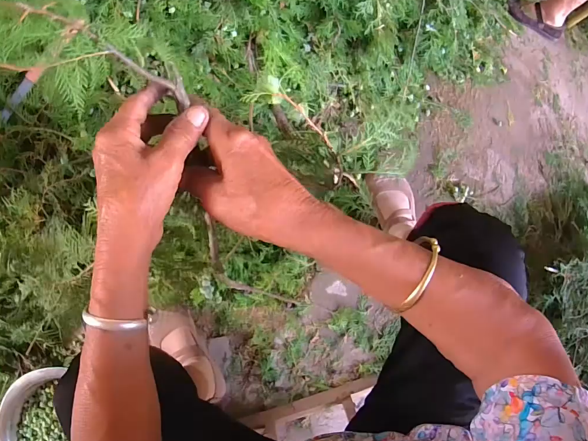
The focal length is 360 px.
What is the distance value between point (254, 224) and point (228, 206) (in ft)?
0.073

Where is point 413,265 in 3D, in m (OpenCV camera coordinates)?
(0.083, 0.028, 0.235)

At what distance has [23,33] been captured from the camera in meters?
0.186

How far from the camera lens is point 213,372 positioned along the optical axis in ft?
2.001

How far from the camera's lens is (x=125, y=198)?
21.6 cm

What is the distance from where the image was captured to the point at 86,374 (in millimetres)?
208

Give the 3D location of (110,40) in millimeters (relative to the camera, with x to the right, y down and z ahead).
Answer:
(-138, -152, 239)

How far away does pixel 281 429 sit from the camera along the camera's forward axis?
0.660 m

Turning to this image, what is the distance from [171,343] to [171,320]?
0.152 feet

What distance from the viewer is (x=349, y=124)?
2.442ft

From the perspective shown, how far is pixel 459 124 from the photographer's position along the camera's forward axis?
769mm

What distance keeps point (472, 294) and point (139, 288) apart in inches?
9.28

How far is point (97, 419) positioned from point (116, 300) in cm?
9.2

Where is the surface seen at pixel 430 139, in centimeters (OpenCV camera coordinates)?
(31.7, -18.3, 76.5)

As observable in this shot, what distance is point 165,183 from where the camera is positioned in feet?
0.754

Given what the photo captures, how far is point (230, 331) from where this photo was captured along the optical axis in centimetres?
69.7

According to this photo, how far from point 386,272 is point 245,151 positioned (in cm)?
12.5
